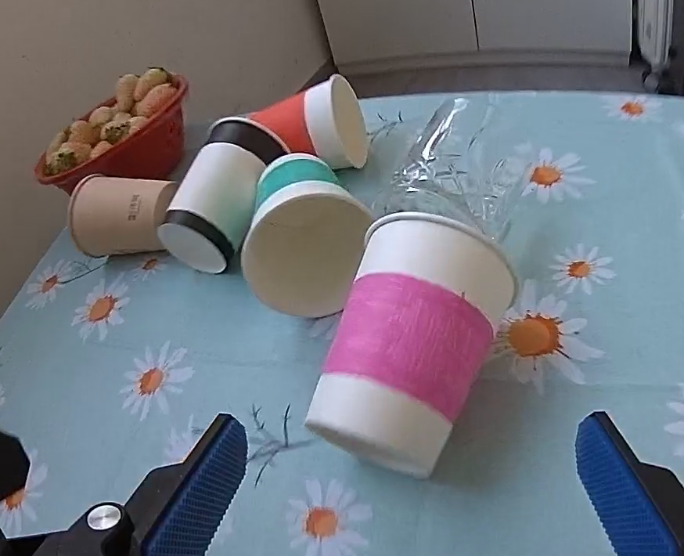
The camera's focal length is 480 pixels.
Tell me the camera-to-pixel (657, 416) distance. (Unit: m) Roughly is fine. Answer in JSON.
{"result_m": 0.17}

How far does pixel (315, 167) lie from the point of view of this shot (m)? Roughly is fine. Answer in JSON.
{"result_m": 0.29}

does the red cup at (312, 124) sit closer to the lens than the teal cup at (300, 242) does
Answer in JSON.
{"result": false}

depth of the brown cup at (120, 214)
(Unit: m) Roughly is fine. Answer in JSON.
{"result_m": 0.34}

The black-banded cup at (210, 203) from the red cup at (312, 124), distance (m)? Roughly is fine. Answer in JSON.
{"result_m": 0.09}

